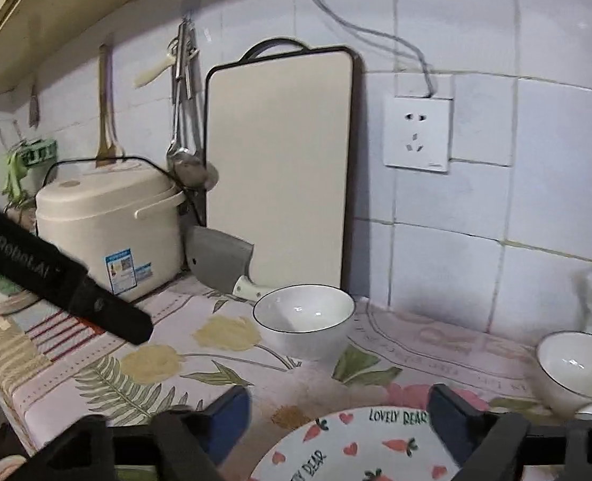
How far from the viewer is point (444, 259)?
1.613 feet

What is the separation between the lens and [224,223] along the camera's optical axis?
2.114 feet

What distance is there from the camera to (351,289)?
0.59 m

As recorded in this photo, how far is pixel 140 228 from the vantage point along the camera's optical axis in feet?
1.96

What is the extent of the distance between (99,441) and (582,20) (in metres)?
0.52

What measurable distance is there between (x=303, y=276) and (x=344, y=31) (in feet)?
1.15

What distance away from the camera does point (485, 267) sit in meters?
0.46

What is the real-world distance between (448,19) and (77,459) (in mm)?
508

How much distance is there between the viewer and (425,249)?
0.51 meters

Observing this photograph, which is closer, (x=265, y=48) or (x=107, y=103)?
(x=265, y=48)

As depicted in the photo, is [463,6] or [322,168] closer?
[463,6]

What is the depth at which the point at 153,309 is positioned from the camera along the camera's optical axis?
58.7 cm

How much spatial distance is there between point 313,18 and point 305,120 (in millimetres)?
154

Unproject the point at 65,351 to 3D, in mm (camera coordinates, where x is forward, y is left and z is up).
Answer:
(495, 346, -147)

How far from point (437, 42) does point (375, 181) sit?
8.07 inches

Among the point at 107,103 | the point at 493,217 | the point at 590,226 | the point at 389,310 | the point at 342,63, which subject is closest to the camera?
the point at 590,226

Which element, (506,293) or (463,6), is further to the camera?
(506,293)

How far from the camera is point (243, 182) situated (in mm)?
605

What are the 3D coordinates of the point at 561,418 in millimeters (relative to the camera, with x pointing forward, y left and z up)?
(302, -268, -172)

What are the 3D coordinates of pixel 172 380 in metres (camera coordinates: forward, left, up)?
(0.427, 0.149, -0.158)

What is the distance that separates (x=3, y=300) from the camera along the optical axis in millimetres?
619

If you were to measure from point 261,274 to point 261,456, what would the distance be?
0.33 meters

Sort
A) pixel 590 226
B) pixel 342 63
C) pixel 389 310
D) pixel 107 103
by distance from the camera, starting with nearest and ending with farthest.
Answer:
pixel 590 226 → pixel 342 63 → pixel 389 310 → pixel 107 103
